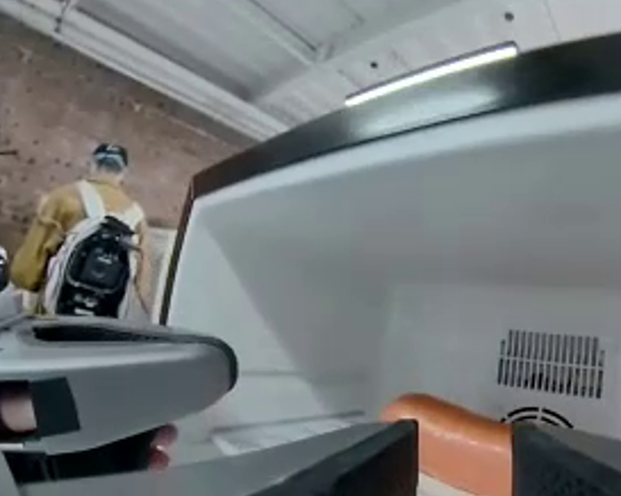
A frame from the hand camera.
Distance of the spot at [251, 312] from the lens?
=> The depth of the spot at [251, 312] is 26.2 cm.
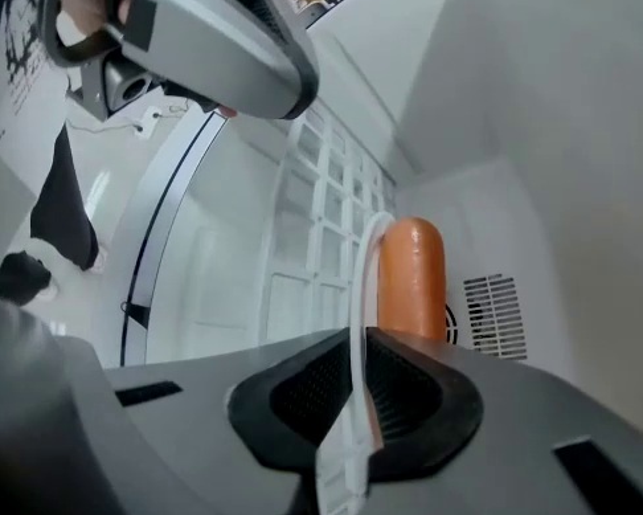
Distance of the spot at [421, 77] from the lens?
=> The depth of the spot at [421, 77] is 9.7 cm.
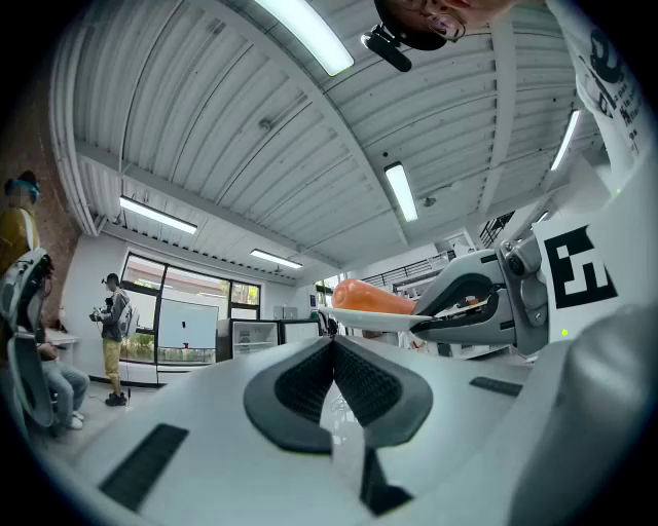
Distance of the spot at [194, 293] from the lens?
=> The depth of the spot at [194, 293] is 290.8 cm.
